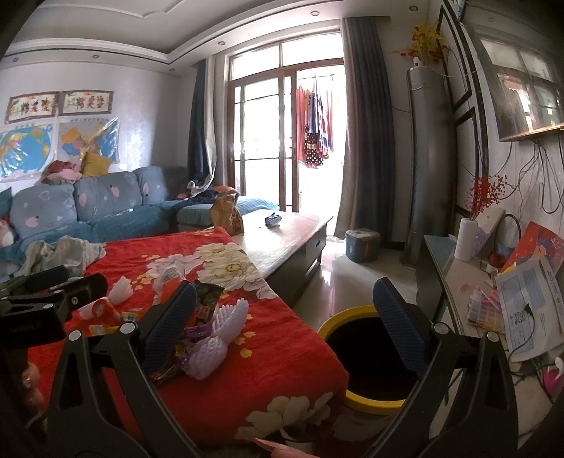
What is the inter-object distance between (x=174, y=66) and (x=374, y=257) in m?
3.916

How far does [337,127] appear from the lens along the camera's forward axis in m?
2.712

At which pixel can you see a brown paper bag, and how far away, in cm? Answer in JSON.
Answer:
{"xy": [225, 215], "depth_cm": 122.9}

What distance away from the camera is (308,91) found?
2.632 m

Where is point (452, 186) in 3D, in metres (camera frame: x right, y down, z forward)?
(1.452, -0.322, 1.426)

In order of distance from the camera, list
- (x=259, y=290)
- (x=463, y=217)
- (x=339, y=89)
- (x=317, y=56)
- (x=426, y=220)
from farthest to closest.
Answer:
1. (x=339, y=89)
2. (x=317, y=56)
3. (x=426, y=220)
4. (x=463, y=217)
5. (x=259, y=290)

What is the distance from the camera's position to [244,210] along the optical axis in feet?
6.751

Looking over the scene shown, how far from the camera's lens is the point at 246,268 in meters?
0.519

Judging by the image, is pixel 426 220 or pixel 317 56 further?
pixel 317 56

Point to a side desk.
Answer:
(469, 282)

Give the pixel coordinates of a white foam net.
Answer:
(215,338)

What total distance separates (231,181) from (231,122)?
2.870ft

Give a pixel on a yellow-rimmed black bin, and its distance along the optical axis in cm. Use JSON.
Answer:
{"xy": [370, 356], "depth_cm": 42.3}

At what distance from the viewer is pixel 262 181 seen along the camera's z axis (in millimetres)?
2916

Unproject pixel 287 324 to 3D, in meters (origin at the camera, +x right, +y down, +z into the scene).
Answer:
(0.009, 0.159, 0.322)

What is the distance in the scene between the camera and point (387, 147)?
1.805 m

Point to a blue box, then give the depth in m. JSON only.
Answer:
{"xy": [361, 244], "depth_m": 1.802}

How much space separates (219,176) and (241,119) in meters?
0.876

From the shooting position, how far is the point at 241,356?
252 millimetres

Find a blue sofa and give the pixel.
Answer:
(88, 211)

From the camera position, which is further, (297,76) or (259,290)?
(297,76)

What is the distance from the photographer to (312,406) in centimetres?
19.0

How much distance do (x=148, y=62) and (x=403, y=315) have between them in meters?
3.861
